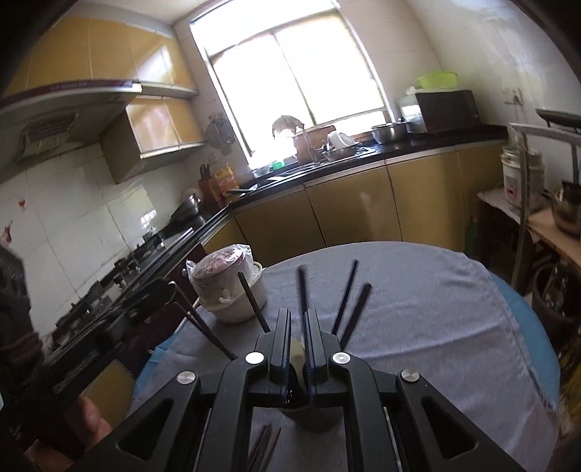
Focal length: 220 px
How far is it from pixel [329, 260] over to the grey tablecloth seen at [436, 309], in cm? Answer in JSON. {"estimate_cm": 33.3}
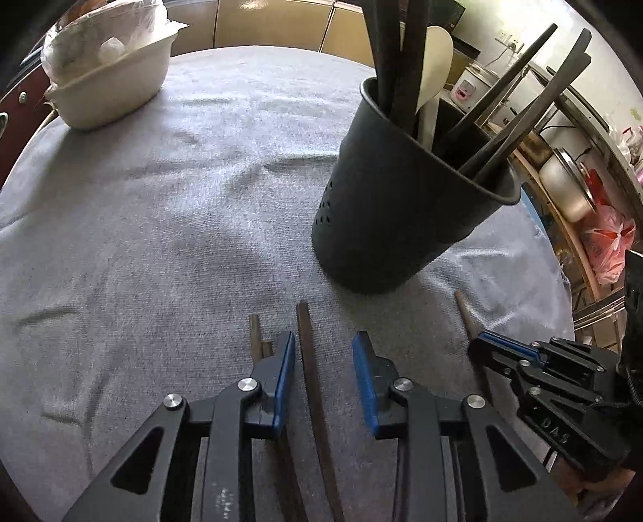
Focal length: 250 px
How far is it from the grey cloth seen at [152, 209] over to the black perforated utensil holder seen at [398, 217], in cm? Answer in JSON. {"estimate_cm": 15.5}
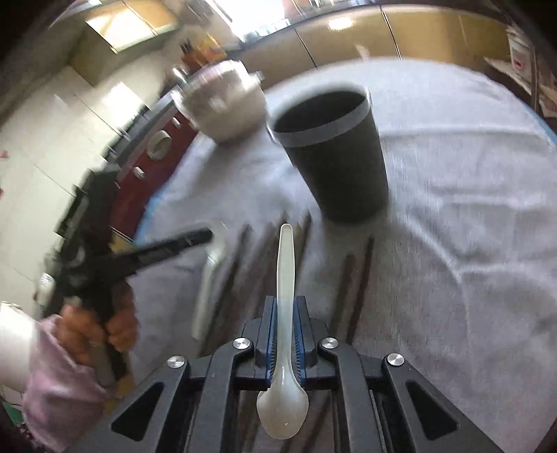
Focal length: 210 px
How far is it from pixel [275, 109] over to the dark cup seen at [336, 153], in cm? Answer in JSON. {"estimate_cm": 36.1}
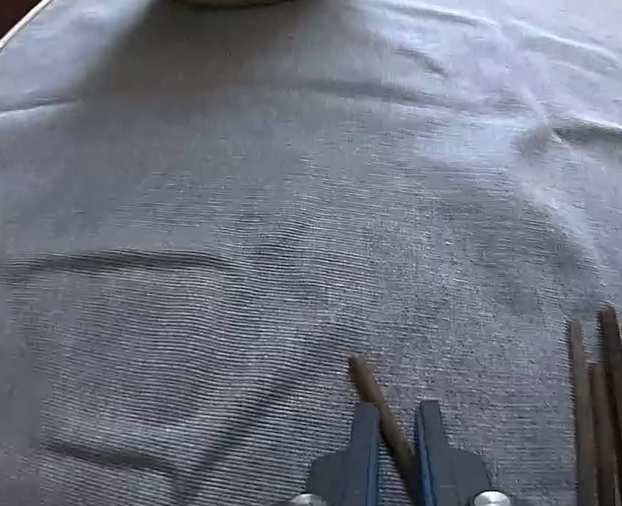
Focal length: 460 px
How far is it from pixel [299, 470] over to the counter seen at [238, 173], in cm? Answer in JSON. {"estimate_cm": 11.6}
